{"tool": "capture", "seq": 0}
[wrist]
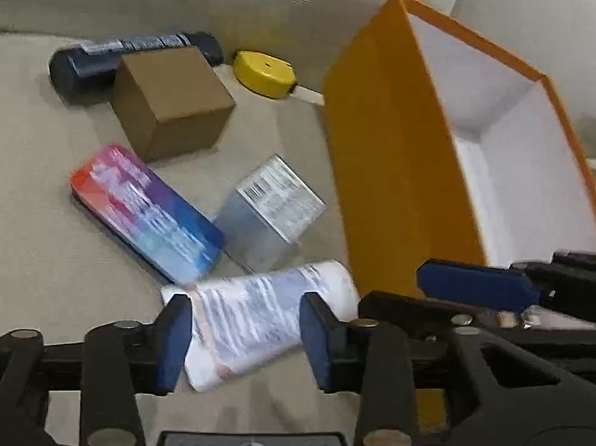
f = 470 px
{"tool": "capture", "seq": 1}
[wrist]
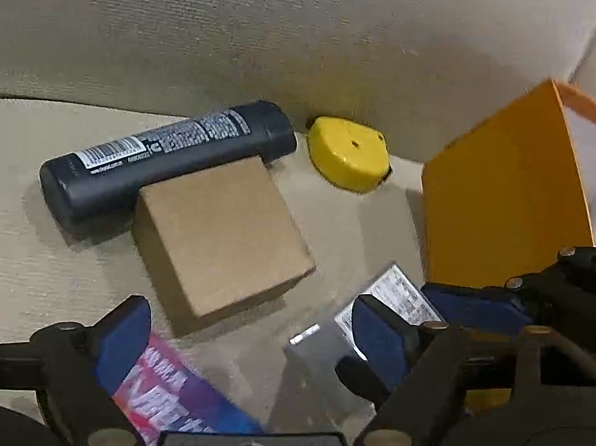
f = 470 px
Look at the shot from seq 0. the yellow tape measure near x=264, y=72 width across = 5.6cm
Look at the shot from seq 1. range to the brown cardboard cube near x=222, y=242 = 18.2cm
